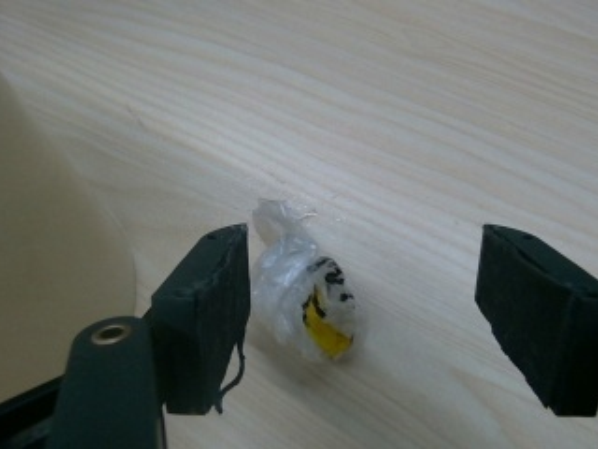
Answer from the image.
Q1. How distant is the crumpled plastic wrapper at pixel column 305, row 296 from the spot at column 129, row 298?
A1. My estimate is 0.080 m.

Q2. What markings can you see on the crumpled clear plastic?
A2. It has a yellow patch and some black markings.

Q3. For this image, determine the depth of the spot at column 430, row 251.
A3. Roughly 0.177 m.

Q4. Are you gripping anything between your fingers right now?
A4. No, my fingers are open and not gripping anything.

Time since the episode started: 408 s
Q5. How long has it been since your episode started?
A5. 408 seconds

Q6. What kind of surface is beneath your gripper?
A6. It is a light surface that looks like pale wood.

Q7. For this image, determine the depth of the spot at column 576, row 96.
A7. 0.213 m from the camera.

Q8. Determine whether the spot at column 174, row 313 or the crumpled plastic wrapper at pixel column 305, row 296 is closer to the camera.
A8. The spot at column 174, row 313.

